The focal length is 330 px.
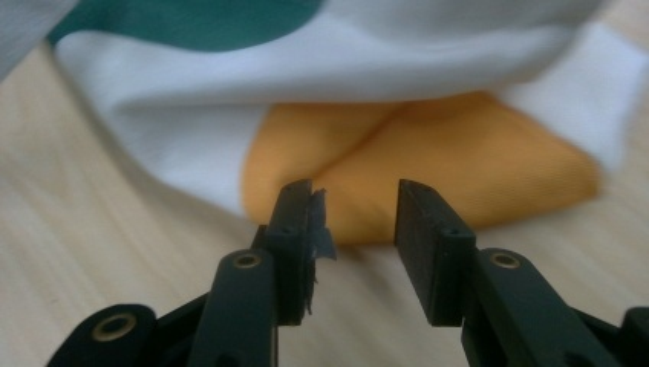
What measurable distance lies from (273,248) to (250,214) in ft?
0.207

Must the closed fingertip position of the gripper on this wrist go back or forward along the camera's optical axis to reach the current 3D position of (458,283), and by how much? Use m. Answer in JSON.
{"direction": "back", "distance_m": 0.038}

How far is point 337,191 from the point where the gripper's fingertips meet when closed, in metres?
0.040

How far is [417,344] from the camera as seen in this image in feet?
0.419

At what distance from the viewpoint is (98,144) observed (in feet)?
0.550

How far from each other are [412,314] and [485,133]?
0.098m

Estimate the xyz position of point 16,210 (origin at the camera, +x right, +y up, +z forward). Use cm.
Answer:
(-14.0, -1.2, 15.1)

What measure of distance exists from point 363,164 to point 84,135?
5.65 inches

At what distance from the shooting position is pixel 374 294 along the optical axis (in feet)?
0.450

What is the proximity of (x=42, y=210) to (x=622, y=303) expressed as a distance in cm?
25.6

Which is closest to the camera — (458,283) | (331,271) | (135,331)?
(135,331)

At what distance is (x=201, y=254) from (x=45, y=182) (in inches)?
3.37

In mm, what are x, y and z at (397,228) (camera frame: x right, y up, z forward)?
(24, -15, 110)

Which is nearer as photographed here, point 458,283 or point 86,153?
point 458,283

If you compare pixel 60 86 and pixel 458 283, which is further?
pixel 60 86

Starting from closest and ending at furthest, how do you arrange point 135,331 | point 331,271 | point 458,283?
point 135,331 < point 458,283 < point 331,271

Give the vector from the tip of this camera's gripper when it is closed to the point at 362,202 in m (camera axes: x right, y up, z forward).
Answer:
(0.008, -0.002, 0.035)

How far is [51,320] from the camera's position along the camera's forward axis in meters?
0.133

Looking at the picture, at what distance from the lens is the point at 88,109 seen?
177mm

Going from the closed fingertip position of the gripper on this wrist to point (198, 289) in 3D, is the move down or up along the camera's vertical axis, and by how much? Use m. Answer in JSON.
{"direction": "down", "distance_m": 0.038}

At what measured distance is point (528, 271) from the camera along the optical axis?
0.065m

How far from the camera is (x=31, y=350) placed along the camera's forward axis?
5.15 inches

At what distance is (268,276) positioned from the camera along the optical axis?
0.213ft

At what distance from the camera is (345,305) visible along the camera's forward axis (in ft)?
0.444

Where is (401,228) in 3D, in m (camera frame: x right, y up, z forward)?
(0.024, -0.014, 0.102)

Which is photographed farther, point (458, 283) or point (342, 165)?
point (342, 165)

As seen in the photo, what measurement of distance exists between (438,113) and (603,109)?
0.088 meters
